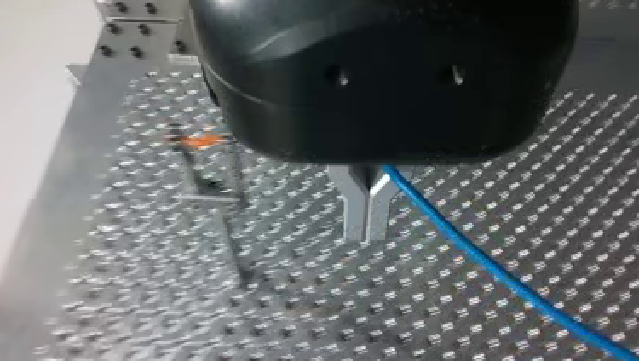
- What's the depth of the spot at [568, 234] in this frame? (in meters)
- 0.400 meters
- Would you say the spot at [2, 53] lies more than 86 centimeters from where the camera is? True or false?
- false
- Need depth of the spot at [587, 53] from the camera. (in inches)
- 19.6 inches
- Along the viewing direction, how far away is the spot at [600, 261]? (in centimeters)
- 38.6 centimeters
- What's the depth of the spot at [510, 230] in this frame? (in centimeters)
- 39.9 centimeters
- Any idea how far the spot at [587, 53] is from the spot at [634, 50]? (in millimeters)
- 48 millimeters
